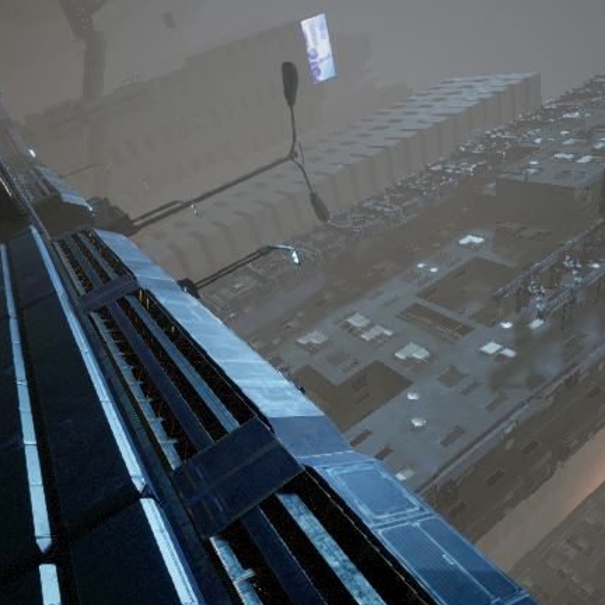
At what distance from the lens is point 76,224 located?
768 inches

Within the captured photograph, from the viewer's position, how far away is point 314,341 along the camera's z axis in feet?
96.4

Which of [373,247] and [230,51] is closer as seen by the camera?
[373,247]

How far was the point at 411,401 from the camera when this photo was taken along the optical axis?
905 inches

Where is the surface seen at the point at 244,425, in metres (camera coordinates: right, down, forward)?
(-0.67, 1.41, 4.98)

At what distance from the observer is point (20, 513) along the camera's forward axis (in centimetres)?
408

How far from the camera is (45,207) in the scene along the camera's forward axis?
1873 centimetres

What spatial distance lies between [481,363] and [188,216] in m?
43.8

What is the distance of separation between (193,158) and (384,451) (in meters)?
68.7

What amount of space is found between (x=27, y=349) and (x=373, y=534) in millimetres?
6276

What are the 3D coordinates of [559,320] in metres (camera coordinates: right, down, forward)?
(14.15, 1.07, 25.44)

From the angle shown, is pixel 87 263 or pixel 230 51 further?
pixel 230 51

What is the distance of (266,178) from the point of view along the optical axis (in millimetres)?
62466

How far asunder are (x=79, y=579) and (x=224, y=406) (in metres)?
2.42

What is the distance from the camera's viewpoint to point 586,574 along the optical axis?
117 feet

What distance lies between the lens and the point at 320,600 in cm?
324

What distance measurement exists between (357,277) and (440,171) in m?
13.9

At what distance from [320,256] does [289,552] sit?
30.5m

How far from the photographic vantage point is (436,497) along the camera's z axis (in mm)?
20358

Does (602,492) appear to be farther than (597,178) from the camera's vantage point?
Yes

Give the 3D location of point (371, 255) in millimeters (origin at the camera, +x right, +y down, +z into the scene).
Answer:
(5347, -3529, 35774)

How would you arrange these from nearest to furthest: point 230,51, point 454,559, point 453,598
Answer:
point 453,598 → point 454,559 → point 230,51

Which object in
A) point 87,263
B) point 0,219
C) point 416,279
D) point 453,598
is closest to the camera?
point 453,598
